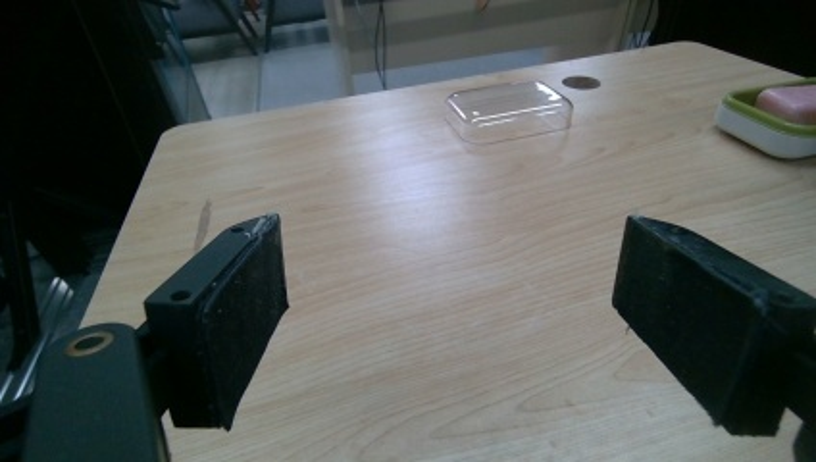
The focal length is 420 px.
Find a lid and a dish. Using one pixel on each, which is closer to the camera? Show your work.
Lid: pixel (509, 108), depth: about 47.9 cm
Dish: pixel (770, 129), depth: about 37.7 cm
Compare the depths: 37.7 < 47.9
Answer: dish
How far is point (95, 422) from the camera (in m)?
0.048
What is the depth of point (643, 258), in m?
0.092
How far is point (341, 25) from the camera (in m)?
1.414
